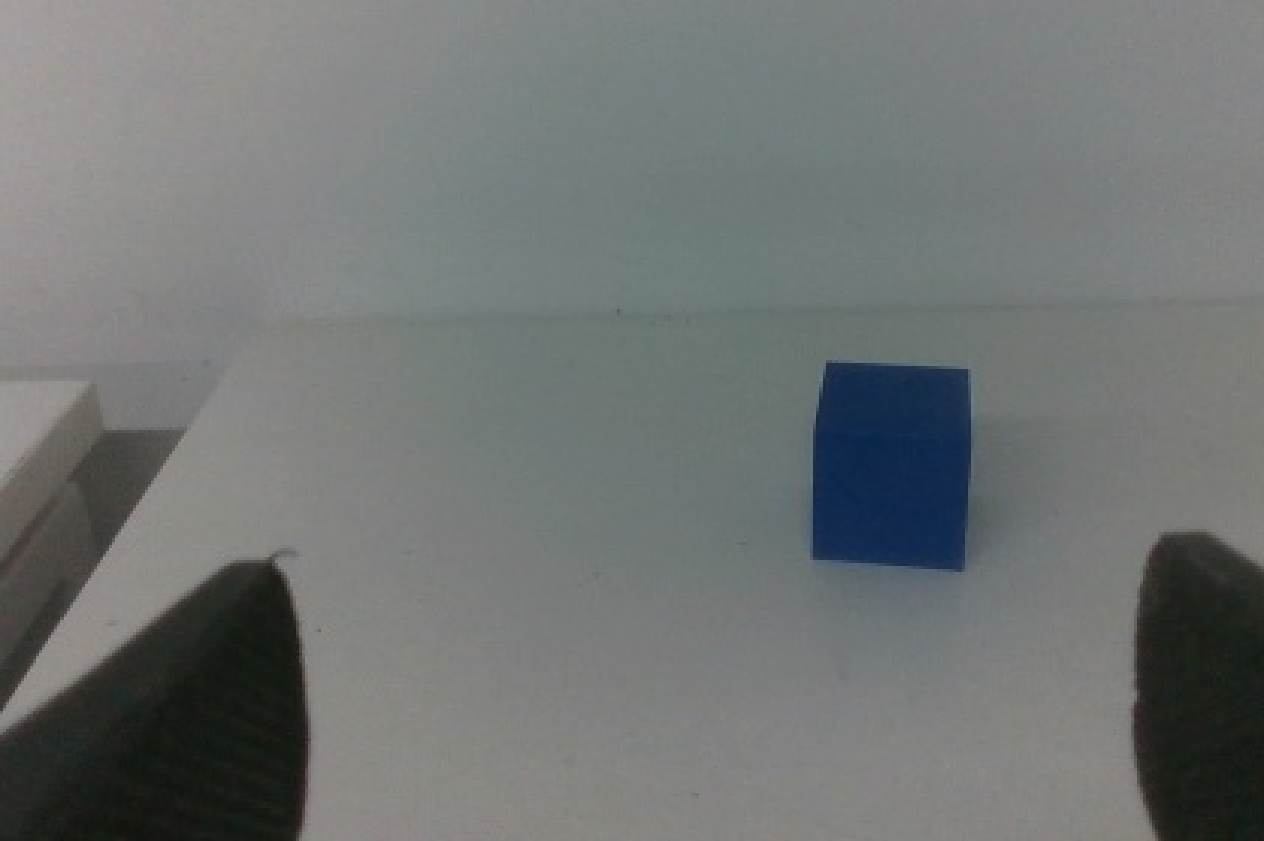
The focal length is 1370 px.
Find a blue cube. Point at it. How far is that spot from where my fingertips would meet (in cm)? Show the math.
Where the fingertips would meet: pixel (732, 632), depth ≈ 11.9 cm
Blue cube: pixel (893, 415), depth ≈ 45.3 cm
Forward = object depth − fingertip depth = 45.3 − 11.9 = 33.4 cm
Right of the fingertips ≈ 6.4 cm
Down from the fingertips ≈ 0.9 cm
Total distance = √(forward² + right² + down²) = √(33.4² + 6.4² + 0.9²) = 34.0 cm
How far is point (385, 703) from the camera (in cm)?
40.8
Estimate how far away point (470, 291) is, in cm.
64.2
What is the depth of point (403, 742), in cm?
39.3
